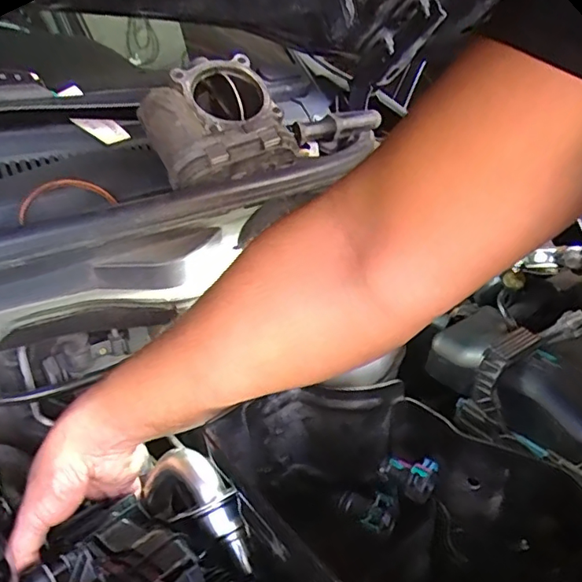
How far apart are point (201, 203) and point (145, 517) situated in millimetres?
266

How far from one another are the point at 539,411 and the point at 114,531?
33.6 centimetres

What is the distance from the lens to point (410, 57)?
61.0cm

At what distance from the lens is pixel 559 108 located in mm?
209

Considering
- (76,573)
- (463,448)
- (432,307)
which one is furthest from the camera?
(76,573)

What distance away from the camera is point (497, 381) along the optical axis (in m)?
0.348

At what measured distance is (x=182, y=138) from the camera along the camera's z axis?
395mm

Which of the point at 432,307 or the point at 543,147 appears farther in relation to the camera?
the point at 432,307

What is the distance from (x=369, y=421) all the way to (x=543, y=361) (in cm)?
12.2

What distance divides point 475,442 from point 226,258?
23.0cm

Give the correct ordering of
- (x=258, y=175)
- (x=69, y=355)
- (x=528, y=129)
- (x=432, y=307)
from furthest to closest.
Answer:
(x=69, y=355) > (x=258, y=175) > (x=432, y=307) > (x=528, y=129)

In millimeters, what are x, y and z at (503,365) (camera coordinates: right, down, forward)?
(140, 49, 349)

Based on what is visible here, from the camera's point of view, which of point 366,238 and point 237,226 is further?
point 237,226

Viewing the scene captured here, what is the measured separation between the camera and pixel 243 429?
1.115ft

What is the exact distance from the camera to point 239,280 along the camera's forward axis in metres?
0.311

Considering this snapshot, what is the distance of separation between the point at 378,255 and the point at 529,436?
0.577 ft

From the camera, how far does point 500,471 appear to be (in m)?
0.313

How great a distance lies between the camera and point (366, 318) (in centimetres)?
27.7

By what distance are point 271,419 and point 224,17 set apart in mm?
354

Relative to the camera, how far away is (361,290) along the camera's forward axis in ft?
0.901

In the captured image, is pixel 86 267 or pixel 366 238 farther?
pixel 86 267

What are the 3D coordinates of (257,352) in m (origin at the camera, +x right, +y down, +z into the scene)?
(-0.019, 0.035, 0.302)

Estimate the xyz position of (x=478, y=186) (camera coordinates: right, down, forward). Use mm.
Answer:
(81, -45, 229)
